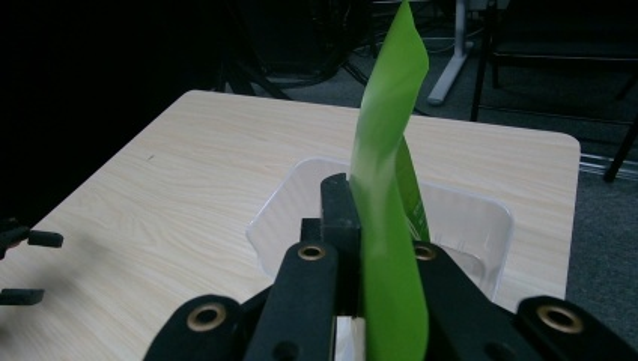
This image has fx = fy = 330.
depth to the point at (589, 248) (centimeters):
91.5
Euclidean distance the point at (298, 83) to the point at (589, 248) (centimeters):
152.9
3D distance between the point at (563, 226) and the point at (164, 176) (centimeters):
60.7
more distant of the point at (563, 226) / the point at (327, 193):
point at (563, 226)
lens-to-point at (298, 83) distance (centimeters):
191.0
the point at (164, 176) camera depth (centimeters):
60.1
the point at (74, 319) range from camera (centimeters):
44.4
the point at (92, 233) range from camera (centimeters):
55.1
